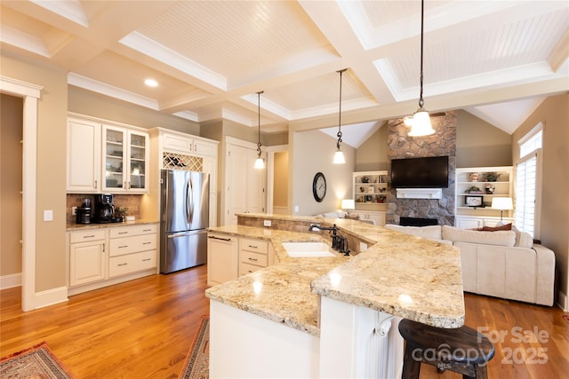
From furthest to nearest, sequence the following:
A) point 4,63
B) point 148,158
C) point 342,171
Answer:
point 342,171 > point 148,158 > point 4,63

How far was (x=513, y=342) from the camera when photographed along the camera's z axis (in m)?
2.41

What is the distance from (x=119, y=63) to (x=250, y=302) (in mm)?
3295

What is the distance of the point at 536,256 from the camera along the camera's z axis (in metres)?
3.19

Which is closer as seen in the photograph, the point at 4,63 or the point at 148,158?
the point at 4,63

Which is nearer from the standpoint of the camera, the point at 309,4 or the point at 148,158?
the point at 309,4

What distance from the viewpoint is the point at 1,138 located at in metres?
3.43

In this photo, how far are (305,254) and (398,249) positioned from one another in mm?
1036

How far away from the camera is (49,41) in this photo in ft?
8.65

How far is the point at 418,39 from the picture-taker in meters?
2.30

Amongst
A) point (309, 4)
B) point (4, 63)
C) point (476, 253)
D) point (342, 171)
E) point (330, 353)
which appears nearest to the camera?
point (330, 353)

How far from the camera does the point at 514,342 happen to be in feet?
7.91

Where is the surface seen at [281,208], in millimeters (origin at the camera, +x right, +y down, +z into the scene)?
(-81, 488, 6770)

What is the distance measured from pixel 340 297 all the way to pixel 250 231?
257 cm

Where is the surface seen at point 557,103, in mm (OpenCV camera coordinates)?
(3563, -1124, 3377)

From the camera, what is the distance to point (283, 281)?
1522 millimetres

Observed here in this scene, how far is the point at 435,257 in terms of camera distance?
137 centimetres

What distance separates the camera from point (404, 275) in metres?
1.08

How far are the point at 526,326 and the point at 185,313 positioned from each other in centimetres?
360

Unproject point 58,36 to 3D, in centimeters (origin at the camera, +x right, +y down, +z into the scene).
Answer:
(-221, -150, 254)

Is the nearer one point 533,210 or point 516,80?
point 516,80

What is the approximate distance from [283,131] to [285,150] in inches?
17.4

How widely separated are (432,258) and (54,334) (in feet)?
10.6
